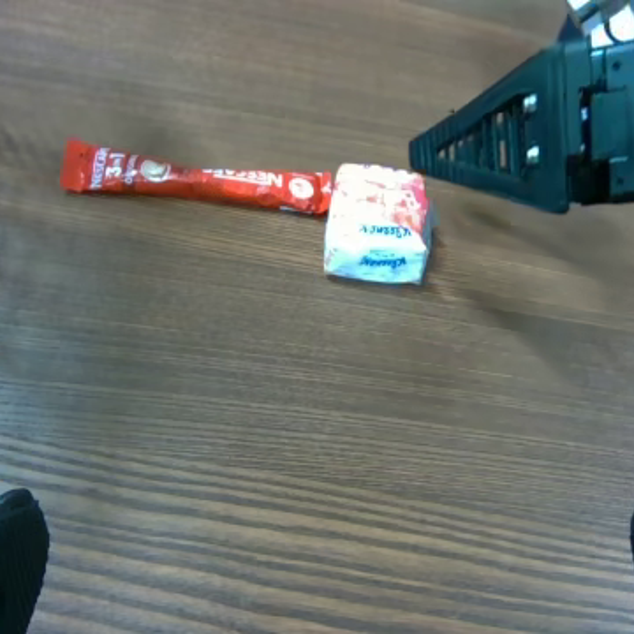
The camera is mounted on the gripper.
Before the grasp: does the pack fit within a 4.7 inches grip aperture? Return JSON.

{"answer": true}

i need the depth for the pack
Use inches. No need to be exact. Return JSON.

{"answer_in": 12}

